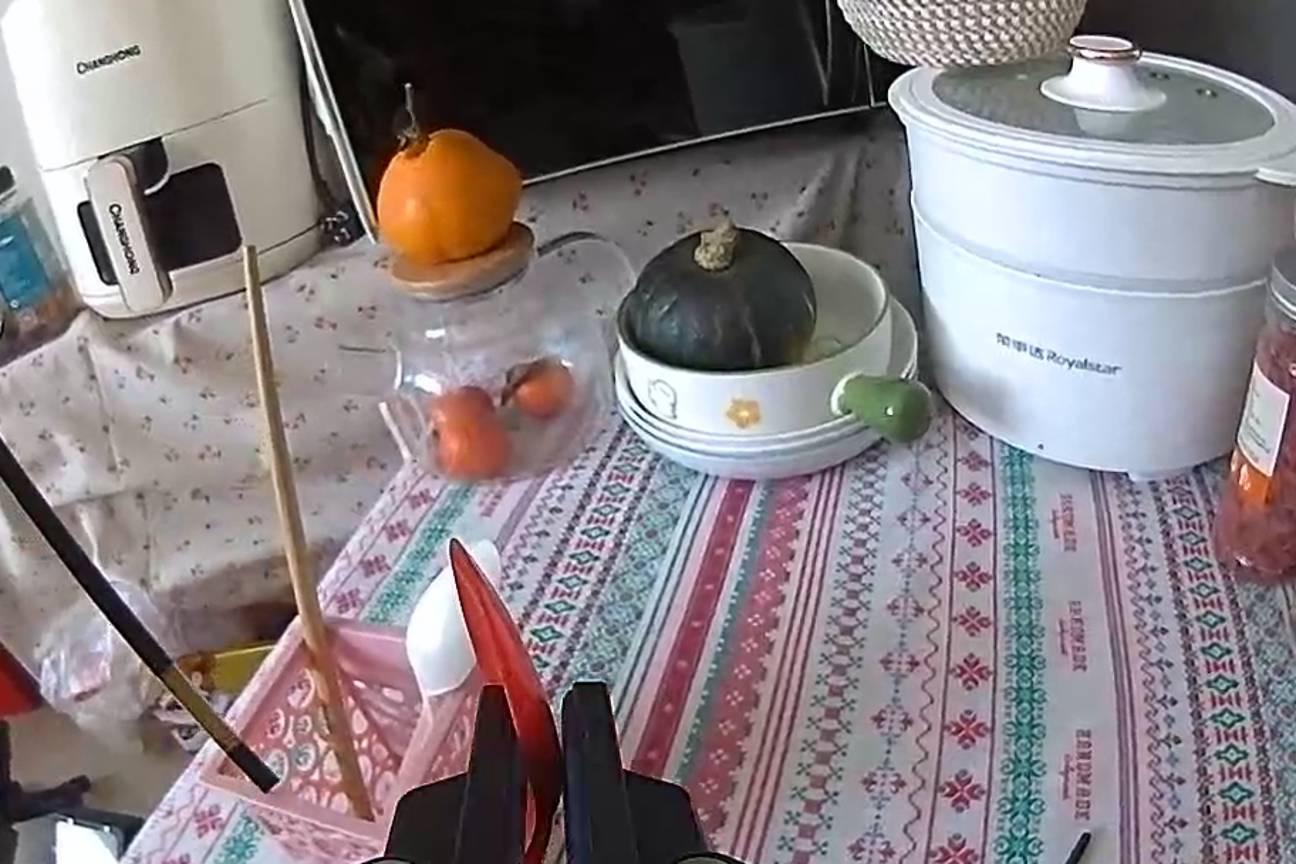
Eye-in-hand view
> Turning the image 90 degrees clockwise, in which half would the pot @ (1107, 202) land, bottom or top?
Bottom.
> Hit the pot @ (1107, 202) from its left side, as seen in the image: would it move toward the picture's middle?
No.
